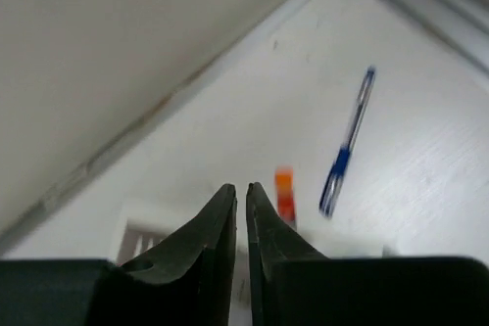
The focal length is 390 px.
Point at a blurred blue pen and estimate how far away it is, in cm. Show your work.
Position in the image: (347, 146)
Opposite edges: (323, 215), (373, 66)
Apparent size = sqrt((373 - 323)^2 + (215 - 66)^2) = 157 px
Real size ≈ 15.3 cm
Depth = focal length * real size / apparent size = 390 * 15.3 / 157 = 38.0 cm
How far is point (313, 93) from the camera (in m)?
0.399
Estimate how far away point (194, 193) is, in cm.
42.1
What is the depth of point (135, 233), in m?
0.278
